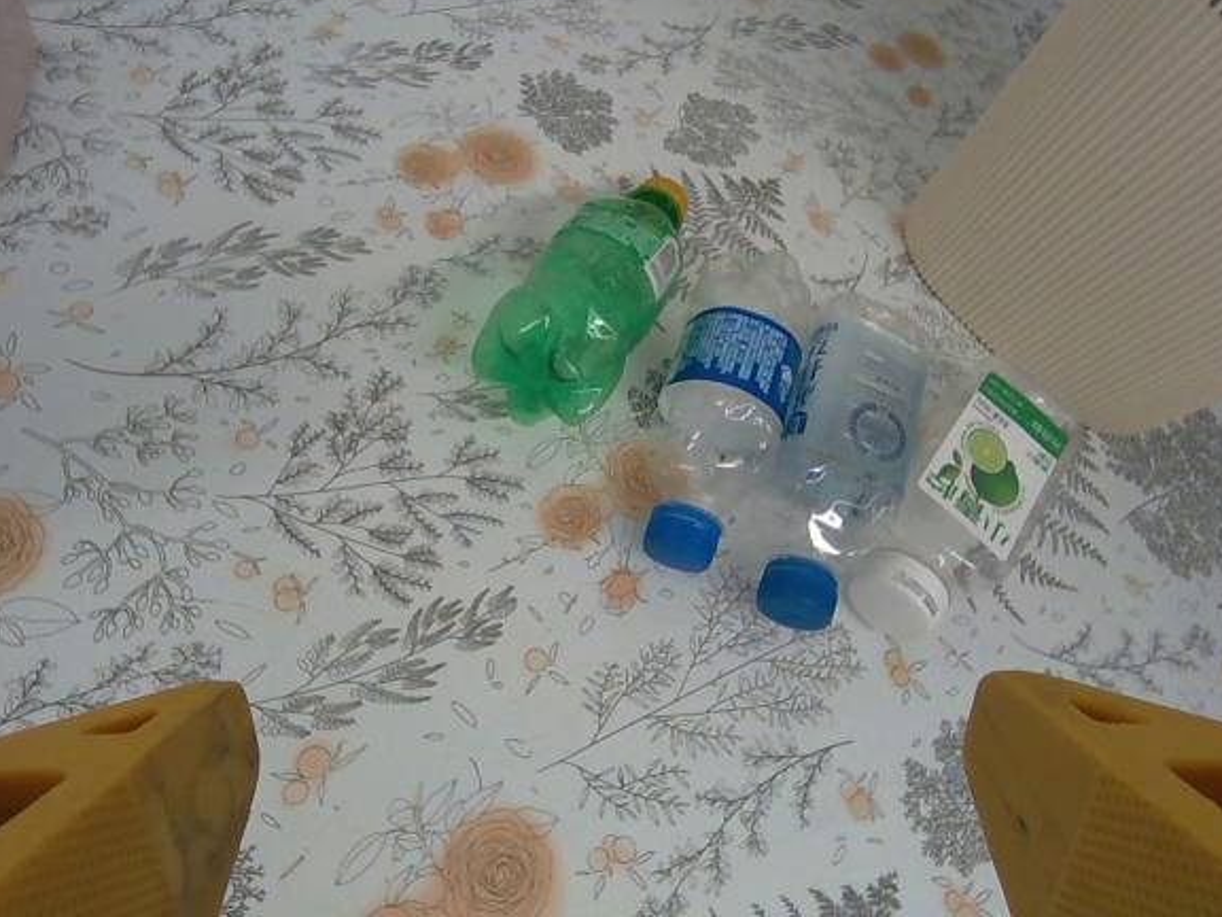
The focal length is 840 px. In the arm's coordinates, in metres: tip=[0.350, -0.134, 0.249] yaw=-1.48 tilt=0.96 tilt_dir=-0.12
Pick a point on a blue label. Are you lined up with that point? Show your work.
Blue label: at (737, 349)
Where the gripper would land, going straight down: (421, 811)
Error right in the picture ≈ 0.116 m
Error up in the picture ≈ 0.181 m
Picture right, in the arm's axes = (cos(yaw), sin(yaw)) = (cos(-1.48), sin(-1.48)) = (0.091, -0.996)
Picture up, in the arm's axes = (-sin(yaw), cos(yaw)) = (0.996, 0.091)
Move = error right × picture right + error up × picture up = 0.116 × (0.091, -0.996) + 0.181 × (0.996, 0.091) = (0.191, -0.099) m
Target = tip + move = (0.350, -0.134) + (0.191, -0.099) = (0.541, -0.233) m
Distance to move = √(0.191² + (-0.099)²) = 0.215 m
Lined up (within 0.02 m)? 0.215 ≥ 0.02, so no
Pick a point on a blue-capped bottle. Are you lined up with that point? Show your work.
Blue-capped bottle: at (726, 391)
Where the gripper would land, going straight down: (421, 811)
Error right in the picture ≈ 0.110 m
Error up in the picture ≈ 0.161 m
Picture right, in the arm's axes = (cos(yaw), sin(yaw)) = (cos(-1.48), sin(-1.48)) = (0.091, -0.996)
Picture up, in the arm's axes = (-sin(yaw), cos(yaw)) = (0.996, 0.091)
Move = error right × picture right + error up × picture up = 0.110 × (0.091, -0.996) + 0.161 × (0.996, 0.091) = (0.170, -0.095) m
Target = tip + move = (0.350, -0.134) + (0.170, -0.095) = (0.520, -0.229) m
Distance to move = √(0.170² + (-0.095)²) = 0.195 m
Lined up (within 0.02 m)? 0.195 ≥ 0.02, so no
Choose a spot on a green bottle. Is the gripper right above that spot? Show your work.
Green bottle: at (556, 338)
Where the gripper would land, going straight down: (421, 811)
Error right in the picture ≈ 0.032 m
Error up in the picture ≈ 0.168 m
Picture right, in the arm's axes = (cos(yaw), sin(yaw)) = (cos(-1.48), sin(-1.48)) = (0.091, -0.996)
Picture up, in the arm's axes = (-sin(yaw), cos(yaw)) = (0.996, 0.091)
Move = error right × picture right + error up × picture up = 0.032 × (0.091, -0.996) + 0.168 × (0.996, 0.091) = (0.170, -0.017) m
Target = tip + move = (0.350, -0.134) + (0.170, -0.017) = (0.520, -0.151) m
Distance to move = √(0.170² + (-0.017)²) = 0.171 m
Lined up (within 0.02 m)? 0.171 ≥ 0.02, so no
